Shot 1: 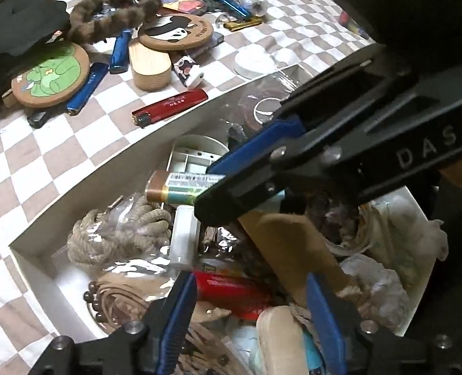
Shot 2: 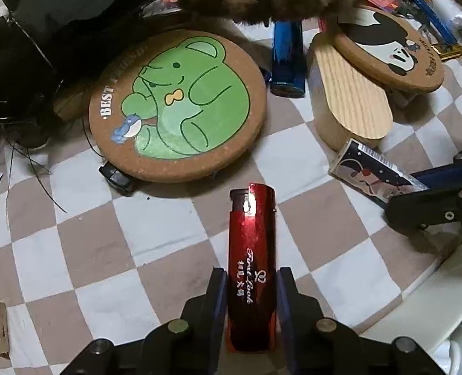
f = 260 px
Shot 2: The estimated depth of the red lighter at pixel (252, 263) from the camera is 11.1 centimeters.
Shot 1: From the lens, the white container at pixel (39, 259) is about 14.6 centimeters away.
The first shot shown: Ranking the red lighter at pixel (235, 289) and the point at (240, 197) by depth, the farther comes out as the red lighter at pixel (235, 289).
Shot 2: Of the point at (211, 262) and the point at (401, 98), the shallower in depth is the point at (211, 262).
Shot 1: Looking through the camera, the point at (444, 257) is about 19.5 centimeters away.
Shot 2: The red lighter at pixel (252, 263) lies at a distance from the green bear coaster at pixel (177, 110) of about 8.2 centimeters.
